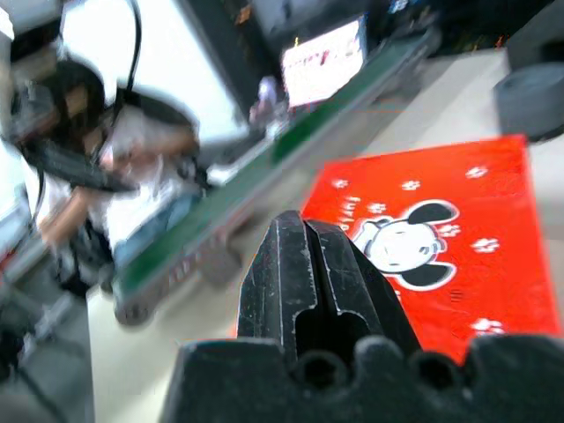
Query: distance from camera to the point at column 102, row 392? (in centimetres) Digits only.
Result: 39.9
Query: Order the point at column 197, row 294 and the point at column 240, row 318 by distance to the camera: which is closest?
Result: point at column 240, row 318
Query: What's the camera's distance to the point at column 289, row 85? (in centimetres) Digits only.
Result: 90.7
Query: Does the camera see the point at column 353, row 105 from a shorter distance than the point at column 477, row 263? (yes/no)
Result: no
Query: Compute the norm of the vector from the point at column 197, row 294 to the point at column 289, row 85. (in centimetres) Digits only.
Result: 64.1
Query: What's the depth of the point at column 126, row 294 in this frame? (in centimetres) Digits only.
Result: 37.7
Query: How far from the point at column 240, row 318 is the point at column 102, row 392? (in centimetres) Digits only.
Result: 42.8
